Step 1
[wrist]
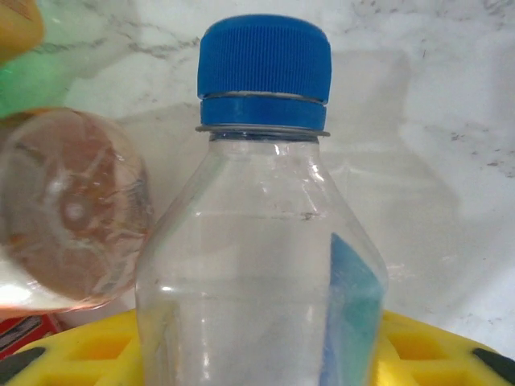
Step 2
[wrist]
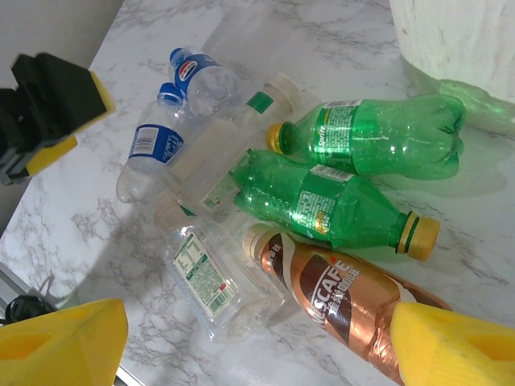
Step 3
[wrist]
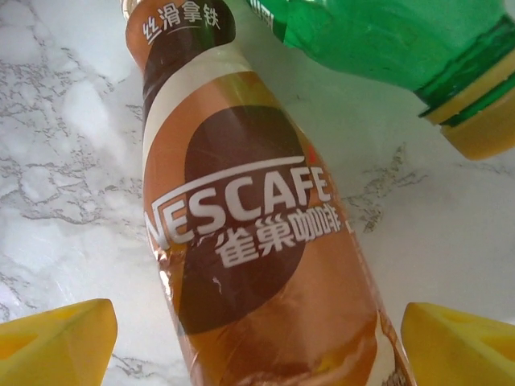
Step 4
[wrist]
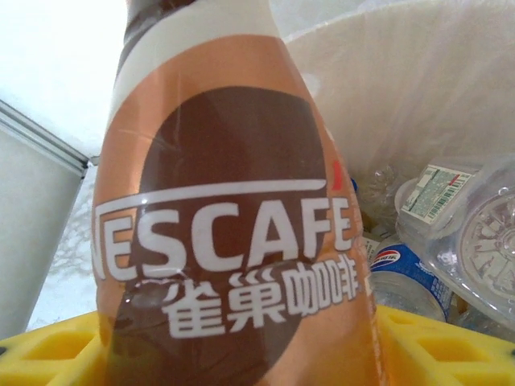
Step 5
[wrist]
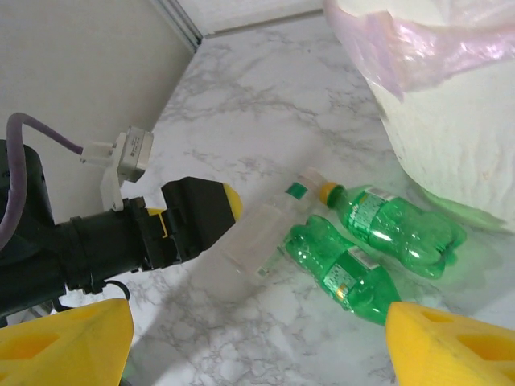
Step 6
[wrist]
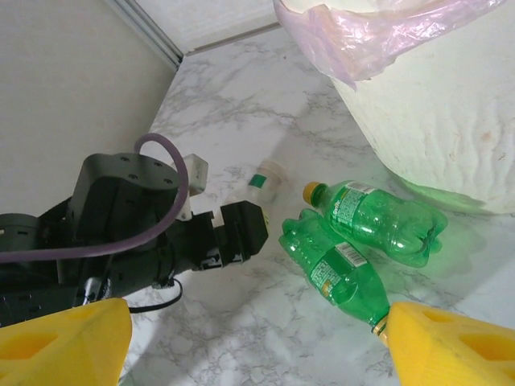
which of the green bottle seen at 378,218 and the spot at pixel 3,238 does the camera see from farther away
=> the green bottle seen at 378,218
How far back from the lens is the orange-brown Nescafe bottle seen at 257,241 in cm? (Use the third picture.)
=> approx. 6.8 cm
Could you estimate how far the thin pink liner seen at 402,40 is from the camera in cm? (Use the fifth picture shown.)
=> approx. 15.0 cm
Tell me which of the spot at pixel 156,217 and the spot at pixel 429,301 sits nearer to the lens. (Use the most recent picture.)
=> the spot at pixel 156,217
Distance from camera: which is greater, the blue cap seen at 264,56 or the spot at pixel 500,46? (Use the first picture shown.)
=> the spot at pixel 500,46
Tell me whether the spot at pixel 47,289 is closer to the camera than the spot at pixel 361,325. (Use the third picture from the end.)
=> no
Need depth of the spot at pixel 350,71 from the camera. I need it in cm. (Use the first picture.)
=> approx. 10.8 cm
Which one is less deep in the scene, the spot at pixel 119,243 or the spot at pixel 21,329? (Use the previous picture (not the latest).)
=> the spot at pixel 21,329
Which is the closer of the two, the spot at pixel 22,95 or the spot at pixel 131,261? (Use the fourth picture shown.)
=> the spot at pixel 131,261
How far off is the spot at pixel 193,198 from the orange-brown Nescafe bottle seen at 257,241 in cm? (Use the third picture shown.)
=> approx. 1.8 cm
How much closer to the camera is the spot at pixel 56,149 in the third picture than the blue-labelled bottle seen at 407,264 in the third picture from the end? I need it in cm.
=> 5.5 cm
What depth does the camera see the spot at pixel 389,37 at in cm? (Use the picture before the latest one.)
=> approx. 15.4 cm
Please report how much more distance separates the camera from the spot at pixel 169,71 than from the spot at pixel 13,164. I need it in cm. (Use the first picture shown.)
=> approx. 4.9 cm
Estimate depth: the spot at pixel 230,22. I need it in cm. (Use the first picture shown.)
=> approx. 6.5 cm
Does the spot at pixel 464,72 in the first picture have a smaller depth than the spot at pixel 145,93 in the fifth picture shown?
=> yes
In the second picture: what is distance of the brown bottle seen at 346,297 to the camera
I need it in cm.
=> approx. 20.0 cm
